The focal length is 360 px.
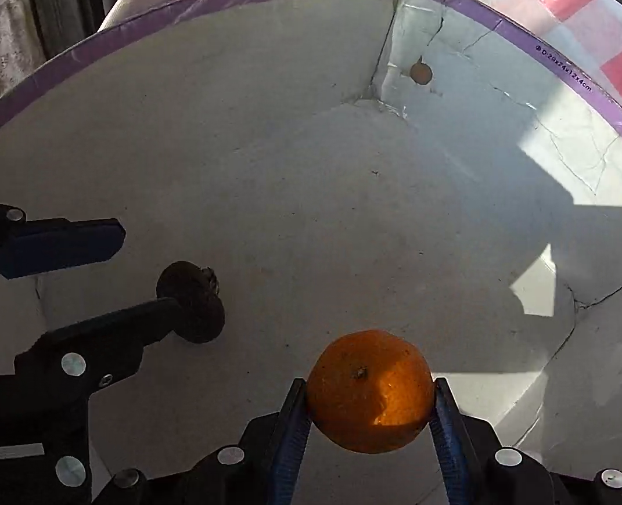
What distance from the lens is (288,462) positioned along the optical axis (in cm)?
8.0

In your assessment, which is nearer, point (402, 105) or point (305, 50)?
point (305, 50)

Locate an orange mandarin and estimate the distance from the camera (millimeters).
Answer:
(371, 392), 94 millimeters

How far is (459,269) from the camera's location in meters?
0.20

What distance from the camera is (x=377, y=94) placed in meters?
0.27

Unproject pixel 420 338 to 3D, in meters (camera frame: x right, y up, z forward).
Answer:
(0.058, -0.046, 0.181)

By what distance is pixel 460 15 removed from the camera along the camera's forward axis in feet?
0.58

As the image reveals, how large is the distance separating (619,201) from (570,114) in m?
0.06

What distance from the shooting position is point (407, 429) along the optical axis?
9.2 cm

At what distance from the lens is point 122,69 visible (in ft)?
0.49

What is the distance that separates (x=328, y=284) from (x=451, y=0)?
19.7 centimetres

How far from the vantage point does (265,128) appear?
0.804 feet

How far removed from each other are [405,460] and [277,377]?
0.08 meters

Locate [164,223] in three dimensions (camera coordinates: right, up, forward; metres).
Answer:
(-0.092, 0.020, 0.211)

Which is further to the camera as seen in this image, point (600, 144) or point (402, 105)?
point (402, 105)

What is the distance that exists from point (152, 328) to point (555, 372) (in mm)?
200

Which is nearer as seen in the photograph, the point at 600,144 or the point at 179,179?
the point at 600,144

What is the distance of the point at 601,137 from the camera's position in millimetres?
144
